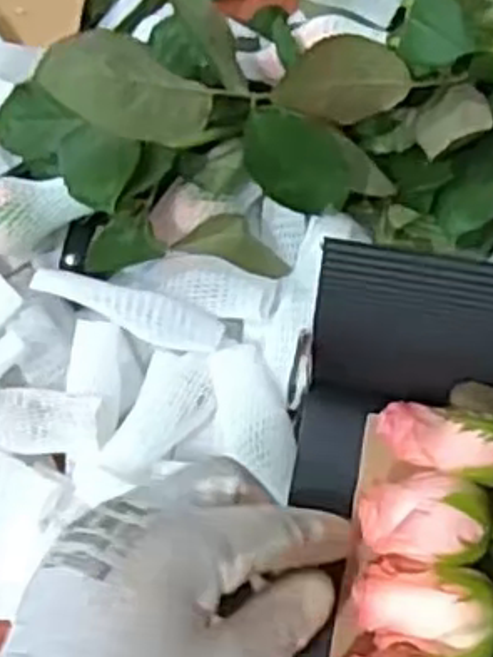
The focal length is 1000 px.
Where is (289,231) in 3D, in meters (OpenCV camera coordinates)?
(0.021, -0.046, 0.470)

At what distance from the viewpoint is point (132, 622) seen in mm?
298

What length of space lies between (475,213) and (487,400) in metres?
0.123

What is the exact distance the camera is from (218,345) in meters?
0.459

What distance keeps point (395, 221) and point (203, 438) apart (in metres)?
0.136

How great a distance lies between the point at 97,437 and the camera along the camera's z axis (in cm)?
44.4

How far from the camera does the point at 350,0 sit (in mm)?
440

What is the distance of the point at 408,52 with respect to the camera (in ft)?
1.389

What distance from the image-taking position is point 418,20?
16.35 inches

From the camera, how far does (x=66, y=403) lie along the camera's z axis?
451 mm

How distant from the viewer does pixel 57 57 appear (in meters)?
0.387

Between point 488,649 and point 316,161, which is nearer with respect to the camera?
point 488,649

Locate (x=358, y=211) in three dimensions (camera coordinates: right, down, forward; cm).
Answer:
(5.4, -5.6, 47.6)

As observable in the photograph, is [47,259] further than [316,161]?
Yes

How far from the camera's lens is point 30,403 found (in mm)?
450

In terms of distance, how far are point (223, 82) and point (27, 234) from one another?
119 mm

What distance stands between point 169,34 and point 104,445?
18.9 centimetres

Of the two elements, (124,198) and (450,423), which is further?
(124,198)

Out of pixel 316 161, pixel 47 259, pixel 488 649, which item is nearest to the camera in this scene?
pixel 488 649

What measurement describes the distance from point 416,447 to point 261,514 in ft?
0.210

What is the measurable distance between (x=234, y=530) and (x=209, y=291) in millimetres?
179

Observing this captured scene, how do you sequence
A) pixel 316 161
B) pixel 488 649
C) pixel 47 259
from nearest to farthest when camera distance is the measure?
1. pixel 488 649
2. pixel 316 161
3. pixel 47 259

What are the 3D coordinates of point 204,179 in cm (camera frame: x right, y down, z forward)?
(-1.9, -6.8, 46.0)
